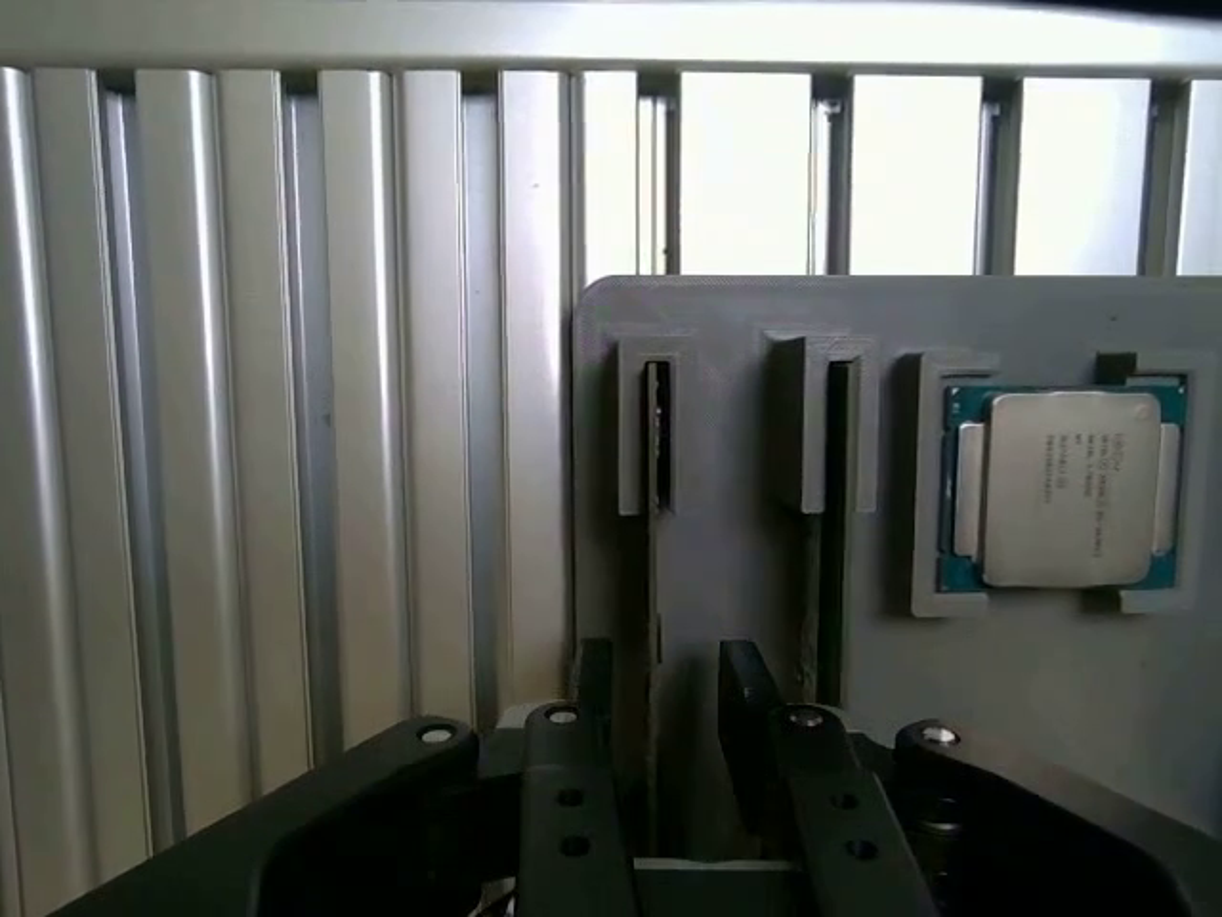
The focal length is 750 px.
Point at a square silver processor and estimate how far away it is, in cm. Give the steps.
Pixel: (1072, 467)
Opposite edges: (1068, 588), (1075, 391)
Apparent span = sqrt((1075 - 1068)^2 + (588 - 391)^2) = 197 px
True span: about 4.3 cm
Depth = focal length * true span / apparent span = 750 * 4.3 / 197 = 16.4 cm
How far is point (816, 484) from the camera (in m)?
0.149
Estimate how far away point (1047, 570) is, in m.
0.161
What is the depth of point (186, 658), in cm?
18.2
